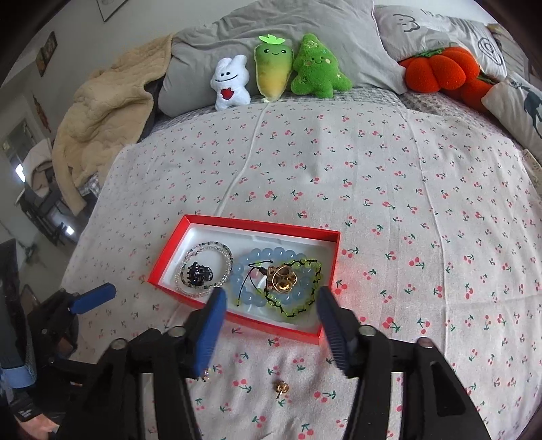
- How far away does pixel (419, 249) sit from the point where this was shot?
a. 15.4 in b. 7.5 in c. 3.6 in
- b.
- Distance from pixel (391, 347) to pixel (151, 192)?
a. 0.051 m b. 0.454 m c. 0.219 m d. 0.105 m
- b.
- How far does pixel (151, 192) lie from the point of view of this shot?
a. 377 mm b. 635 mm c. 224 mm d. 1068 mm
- a.
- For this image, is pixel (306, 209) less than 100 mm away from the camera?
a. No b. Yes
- a.
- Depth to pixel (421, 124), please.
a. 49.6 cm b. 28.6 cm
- b.
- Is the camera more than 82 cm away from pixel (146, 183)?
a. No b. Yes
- a.
